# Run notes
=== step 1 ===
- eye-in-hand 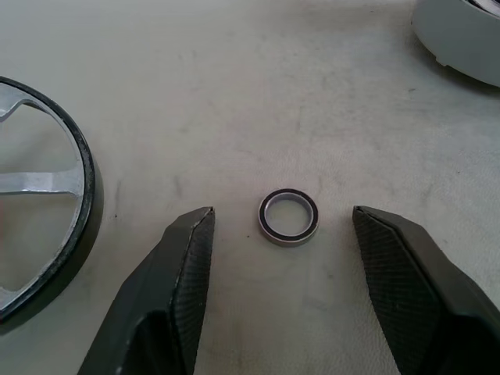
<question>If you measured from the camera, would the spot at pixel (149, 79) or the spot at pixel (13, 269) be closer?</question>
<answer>the spot at pixel (13, 269)</answer>
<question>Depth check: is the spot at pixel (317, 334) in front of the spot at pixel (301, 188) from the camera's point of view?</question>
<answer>yes</answer>
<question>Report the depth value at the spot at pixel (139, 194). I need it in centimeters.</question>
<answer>11.0 cm</answer>
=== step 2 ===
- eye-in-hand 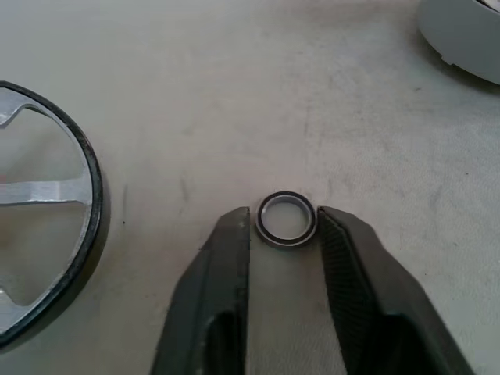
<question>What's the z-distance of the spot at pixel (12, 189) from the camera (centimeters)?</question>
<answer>8.4 cm</answer>
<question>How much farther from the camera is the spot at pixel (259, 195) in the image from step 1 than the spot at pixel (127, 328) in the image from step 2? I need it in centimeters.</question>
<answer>2.1 cm</answer>
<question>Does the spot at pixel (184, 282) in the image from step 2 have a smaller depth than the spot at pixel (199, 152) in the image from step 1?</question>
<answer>yes</answer>
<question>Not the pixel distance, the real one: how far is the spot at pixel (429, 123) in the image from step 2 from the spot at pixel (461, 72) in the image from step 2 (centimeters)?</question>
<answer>3.8 cm</answer>
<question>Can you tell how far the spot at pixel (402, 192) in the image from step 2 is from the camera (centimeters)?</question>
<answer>10.8 cm</answer>
